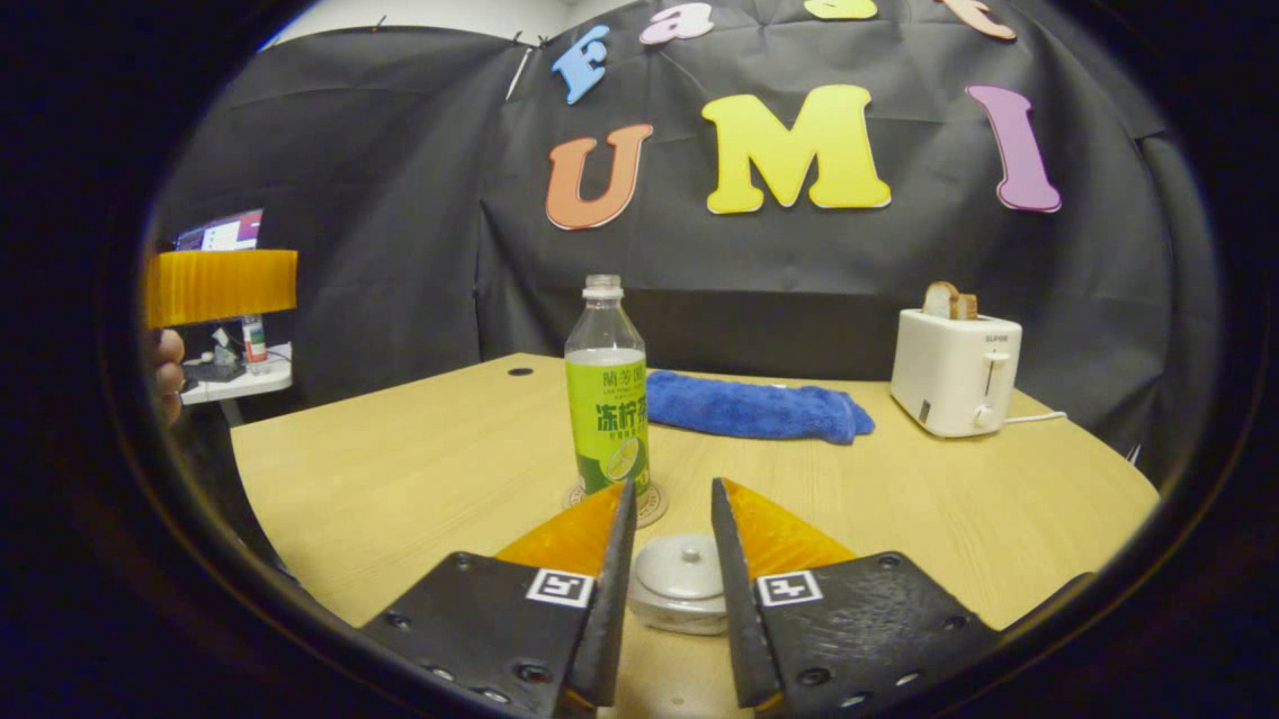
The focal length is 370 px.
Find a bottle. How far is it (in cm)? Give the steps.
Location: (602, 345)
Opposite edges: (567, 388), (646, 384)
Size in the image = sqrt((646 - 567)^2 + (388 - 384)^2) = 79 px
Actual size ≈ 5.4 cm
Distance = focal length * actual size / size in the image = 370 * 5.4 / 79 = 25.3 cm
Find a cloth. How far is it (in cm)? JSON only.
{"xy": [723, 407], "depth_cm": 51.3}
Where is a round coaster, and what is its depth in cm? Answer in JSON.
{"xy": [653, 501], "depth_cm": 30.5}
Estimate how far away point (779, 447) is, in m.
0.409
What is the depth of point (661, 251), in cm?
76.0
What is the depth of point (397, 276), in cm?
84.6
